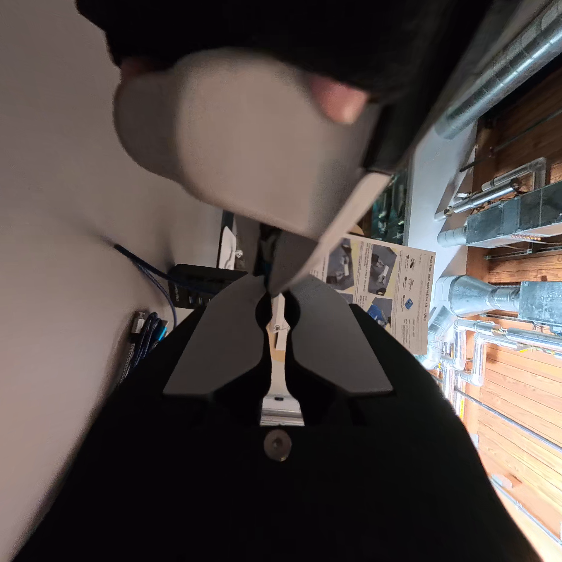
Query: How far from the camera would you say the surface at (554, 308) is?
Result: Approximately 1.668 meters.
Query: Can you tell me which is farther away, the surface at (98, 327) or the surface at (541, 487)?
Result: The surface at (541, 487).
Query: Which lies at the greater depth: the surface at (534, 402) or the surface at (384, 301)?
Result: The surface at (534, 402).
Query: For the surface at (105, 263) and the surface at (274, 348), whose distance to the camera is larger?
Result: The surface at (274, 348).
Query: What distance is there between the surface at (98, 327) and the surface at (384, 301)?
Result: Approximately 0.582 meters.
